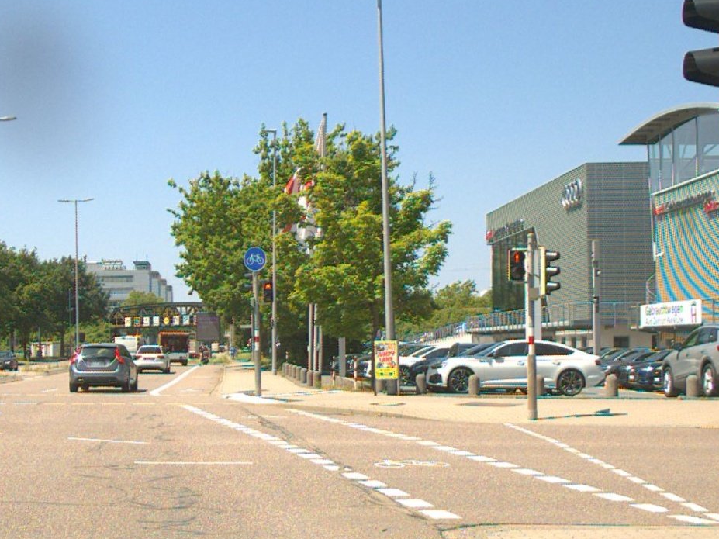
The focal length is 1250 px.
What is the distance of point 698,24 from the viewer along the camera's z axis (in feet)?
22.0

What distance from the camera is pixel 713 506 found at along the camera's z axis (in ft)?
37.0

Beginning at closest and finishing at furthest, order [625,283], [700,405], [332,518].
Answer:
[332,518], [700,405], [625,283]

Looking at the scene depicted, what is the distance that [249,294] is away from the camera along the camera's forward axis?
190 feet

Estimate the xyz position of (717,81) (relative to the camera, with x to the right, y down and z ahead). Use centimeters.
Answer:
(184, -92, 668)

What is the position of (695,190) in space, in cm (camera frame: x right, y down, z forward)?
(1544, -343, 5962)

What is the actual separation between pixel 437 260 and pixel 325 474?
64.8 ft

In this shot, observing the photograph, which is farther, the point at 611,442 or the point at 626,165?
the point at 626,165

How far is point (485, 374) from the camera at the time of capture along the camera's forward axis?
108 ft

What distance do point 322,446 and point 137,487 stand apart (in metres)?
4.88

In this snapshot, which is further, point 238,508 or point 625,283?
point 625,283

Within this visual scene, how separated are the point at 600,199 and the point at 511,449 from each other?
6238cm

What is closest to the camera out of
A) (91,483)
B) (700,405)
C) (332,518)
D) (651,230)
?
(332,518)

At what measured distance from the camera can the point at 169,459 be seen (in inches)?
587

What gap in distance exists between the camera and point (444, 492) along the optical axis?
12.2 m

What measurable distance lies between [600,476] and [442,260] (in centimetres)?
1950

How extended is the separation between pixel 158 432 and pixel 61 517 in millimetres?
9276

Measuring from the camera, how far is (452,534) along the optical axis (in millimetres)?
9563

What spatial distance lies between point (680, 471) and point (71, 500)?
22.5ft

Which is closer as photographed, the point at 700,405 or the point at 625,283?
the point at 700,405

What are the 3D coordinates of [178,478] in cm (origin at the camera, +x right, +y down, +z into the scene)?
(-189, 208, 1291)

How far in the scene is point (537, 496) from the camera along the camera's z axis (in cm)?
1181

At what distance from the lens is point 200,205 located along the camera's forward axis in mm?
65554
